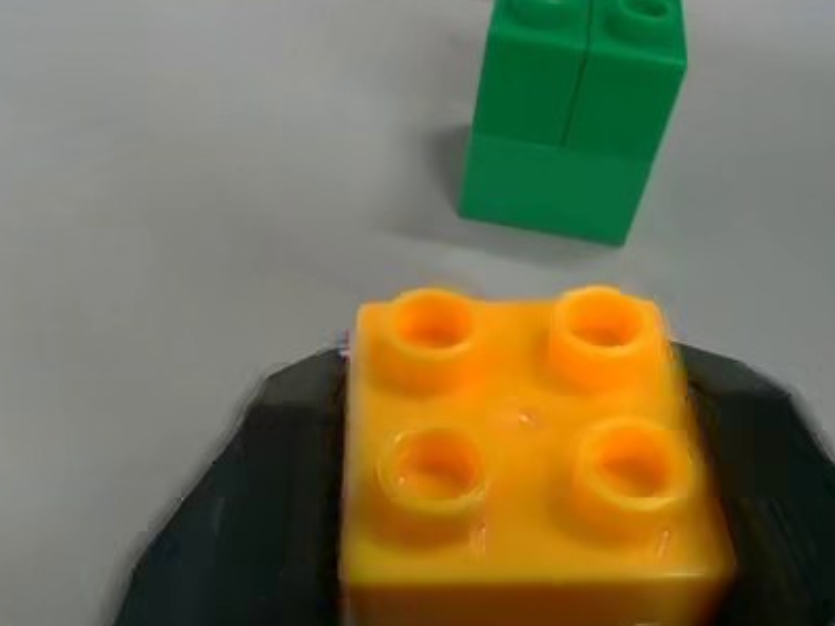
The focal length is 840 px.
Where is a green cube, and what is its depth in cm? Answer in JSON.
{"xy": [540, 11], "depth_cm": 13.0}
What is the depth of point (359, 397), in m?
0.081
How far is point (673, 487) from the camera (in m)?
0.070
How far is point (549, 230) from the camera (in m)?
0.154
